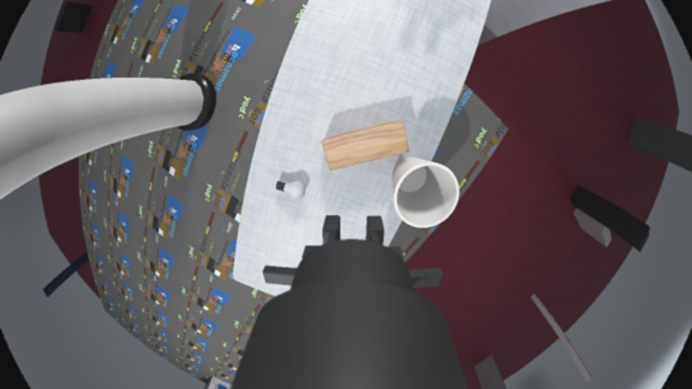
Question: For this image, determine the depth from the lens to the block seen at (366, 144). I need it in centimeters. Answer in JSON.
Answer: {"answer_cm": 27.1}

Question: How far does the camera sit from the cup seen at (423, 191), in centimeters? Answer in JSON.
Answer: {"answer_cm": 31.4}

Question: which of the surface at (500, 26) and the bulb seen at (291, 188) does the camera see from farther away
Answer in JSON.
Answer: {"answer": "surface at (500, 26)"}

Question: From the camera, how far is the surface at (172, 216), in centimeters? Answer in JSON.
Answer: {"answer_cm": 36.1}

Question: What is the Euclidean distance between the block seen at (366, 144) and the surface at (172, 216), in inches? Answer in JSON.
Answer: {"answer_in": 15.3}

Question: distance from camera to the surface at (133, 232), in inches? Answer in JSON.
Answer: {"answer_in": 15.1}

